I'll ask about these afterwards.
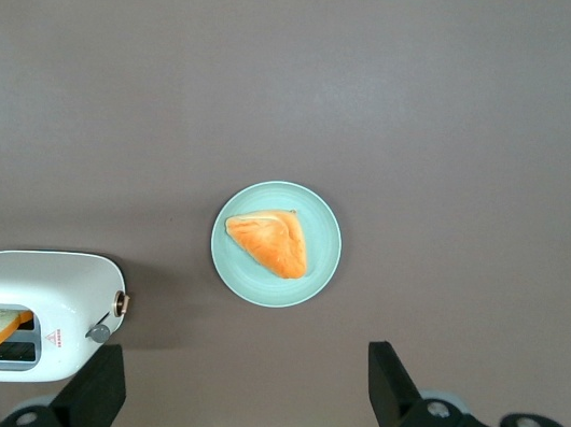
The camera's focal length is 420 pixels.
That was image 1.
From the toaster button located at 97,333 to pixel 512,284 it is 634 mm.
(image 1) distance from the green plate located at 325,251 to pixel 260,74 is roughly 289 mm
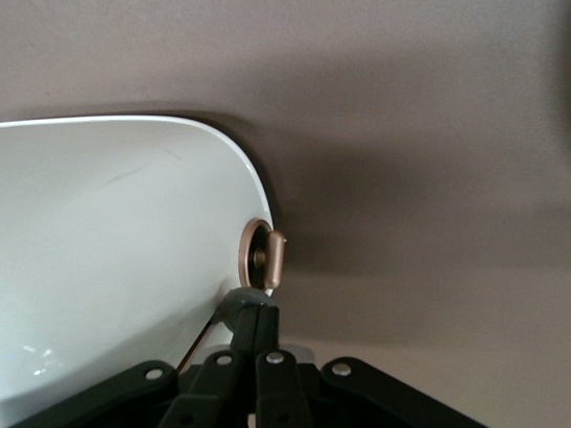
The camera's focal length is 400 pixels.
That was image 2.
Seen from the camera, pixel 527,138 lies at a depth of 180 mm.
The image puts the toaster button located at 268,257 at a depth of 202 mm.
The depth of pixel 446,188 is 202 mm.
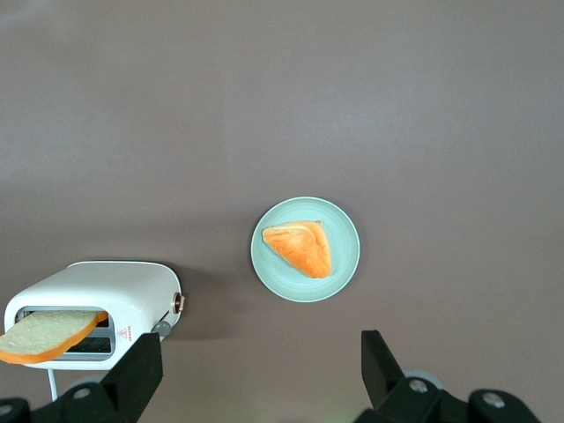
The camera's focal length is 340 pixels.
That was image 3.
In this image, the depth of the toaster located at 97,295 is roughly 504 mm.
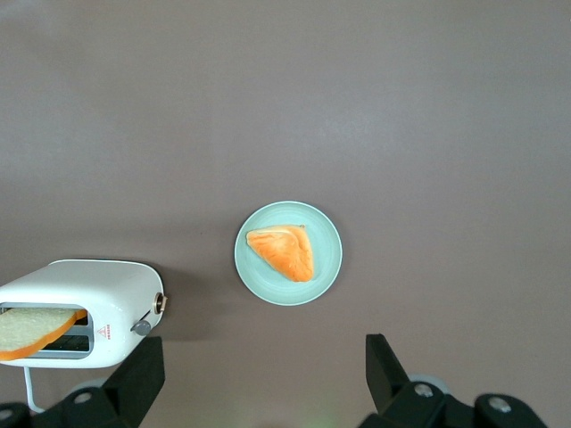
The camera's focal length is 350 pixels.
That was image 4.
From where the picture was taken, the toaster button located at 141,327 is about 528 mm away.
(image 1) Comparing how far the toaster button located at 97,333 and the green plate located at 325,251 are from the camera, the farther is the green plate.
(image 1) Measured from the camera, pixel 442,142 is 645 mm away.
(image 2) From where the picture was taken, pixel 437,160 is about 197 mm away.
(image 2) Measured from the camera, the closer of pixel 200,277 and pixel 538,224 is pixel 200,277.
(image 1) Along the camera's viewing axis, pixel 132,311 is 677 mm out.
